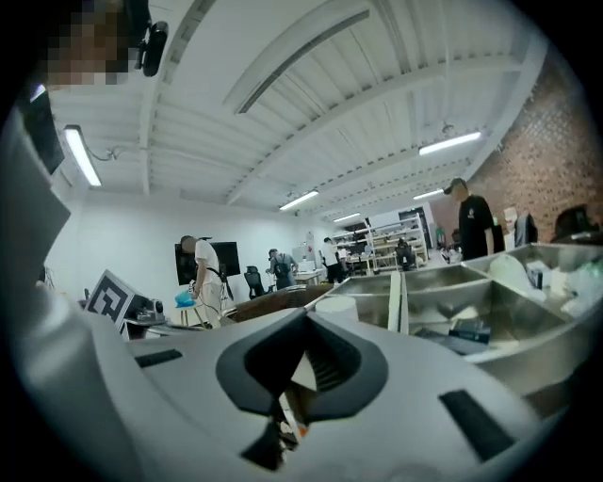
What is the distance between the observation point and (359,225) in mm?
4569

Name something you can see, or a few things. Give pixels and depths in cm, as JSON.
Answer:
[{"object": "mug", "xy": [350, 306], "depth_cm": 23.9}]

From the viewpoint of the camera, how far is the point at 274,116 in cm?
141.4

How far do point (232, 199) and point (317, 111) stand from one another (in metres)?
2.544

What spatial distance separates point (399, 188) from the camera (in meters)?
3.560

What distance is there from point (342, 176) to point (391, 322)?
11.116 ft

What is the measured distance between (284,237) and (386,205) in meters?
3.341

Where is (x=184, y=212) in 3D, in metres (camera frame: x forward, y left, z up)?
(2.430, 2.466, 0.518)

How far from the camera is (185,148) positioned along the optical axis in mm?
1497

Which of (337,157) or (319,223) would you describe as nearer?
(337,157)

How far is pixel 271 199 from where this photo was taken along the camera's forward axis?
3751mm

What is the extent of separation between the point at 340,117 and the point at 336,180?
191.9 cm

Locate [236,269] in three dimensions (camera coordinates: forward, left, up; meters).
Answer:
(2.790, 1.398, -0.696)

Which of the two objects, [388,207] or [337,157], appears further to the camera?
[388,207]

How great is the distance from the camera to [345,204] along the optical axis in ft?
14.280

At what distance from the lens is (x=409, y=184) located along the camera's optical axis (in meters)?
3.162

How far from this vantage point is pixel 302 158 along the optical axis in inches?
92.13

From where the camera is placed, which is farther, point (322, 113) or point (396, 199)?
point (396, 199)
